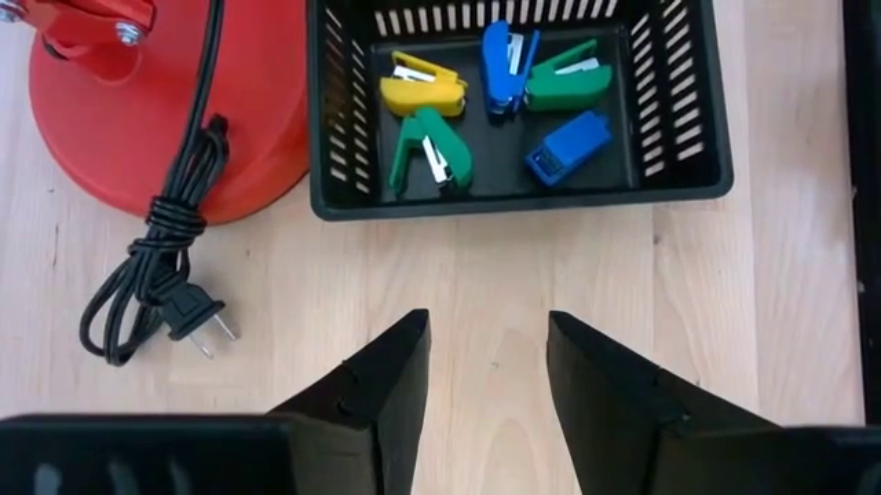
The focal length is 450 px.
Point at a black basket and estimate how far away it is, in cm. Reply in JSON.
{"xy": [665, 160], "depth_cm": 19.4}
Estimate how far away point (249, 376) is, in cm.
21.7
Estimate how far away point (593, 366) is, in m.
0.077
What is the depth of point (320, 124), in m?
0.172
